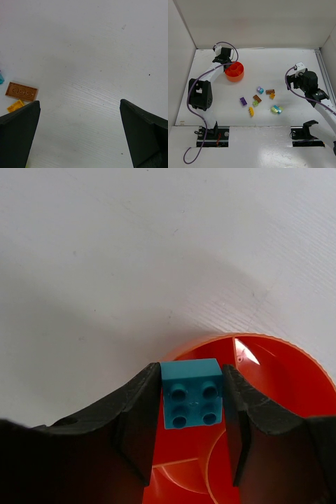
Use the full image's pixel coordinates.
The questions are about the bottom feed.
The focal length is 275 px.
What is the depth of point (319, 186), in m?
0.28
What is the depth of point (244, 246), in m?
0.27
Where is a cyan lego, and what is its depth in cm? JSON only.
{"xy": [191, 395], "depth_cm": 13.8}
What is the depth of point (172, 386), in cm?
13.4
